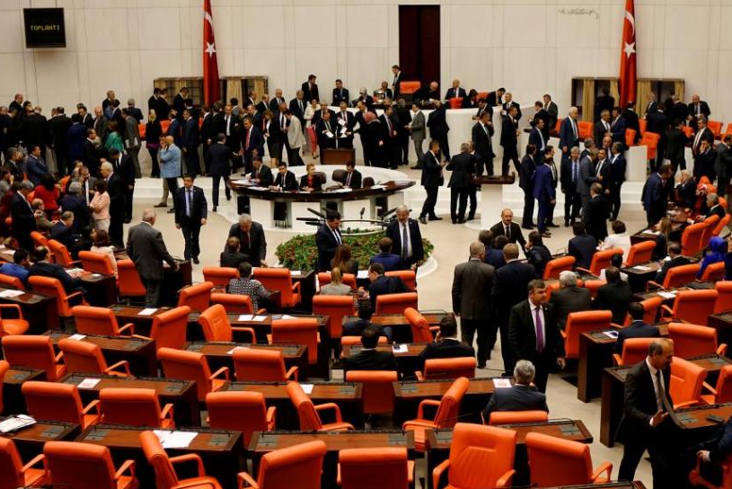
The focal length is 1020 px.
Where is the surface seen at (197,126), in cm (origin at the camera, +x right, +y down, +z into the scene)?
(-331, -232, 2035)

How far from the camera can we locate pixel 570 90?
2353cm

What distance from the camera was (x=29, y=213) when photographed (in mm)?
14144

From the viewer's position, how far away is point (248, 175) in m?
17.9

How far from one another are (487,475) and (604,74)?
59.0ft

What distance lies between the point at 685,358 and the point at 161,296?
261 inches

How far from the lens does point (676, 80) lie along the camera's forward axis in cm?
2285

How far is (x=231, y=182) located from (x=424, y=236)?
11.2 feet

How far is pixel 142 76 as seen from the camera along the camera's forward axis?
80.1ft

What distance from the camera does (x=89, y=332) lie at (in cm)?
1039

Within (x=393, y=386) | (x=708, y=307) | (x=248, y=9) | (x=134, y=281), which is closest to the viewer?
(x=393, y=386)

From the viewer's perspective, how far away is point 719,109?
2283 centimetres

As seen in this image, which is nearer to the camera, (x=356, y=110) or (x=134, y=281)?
(x=134, y=281)

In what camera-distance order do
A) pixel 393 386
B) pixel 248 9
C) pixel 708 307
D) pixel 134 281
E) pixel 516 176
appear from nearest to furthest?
1. pixel 393 386
2. pixel 708 307
3. pixel 134 281
4. pixel 516 176
5. pixel 248 9

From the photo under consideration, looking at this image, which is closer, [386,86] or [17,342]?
[17,342]

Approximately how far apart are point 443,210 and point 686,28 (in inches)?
326

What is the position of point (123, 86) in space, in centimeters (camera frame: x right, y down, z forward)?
(-570, -371, 2451)

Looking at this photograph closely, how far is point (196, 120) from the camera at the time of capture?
20416mm

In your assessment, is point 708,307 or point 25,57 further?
point 25,57

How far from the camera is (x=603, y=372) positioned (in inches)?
338

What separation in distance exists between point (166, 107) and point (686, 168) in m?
11.2

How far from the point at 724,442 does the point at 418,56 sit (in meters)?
18.3

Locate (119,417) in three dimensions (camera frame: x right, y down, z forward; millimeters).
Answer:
(-1815, 1279, 7664)
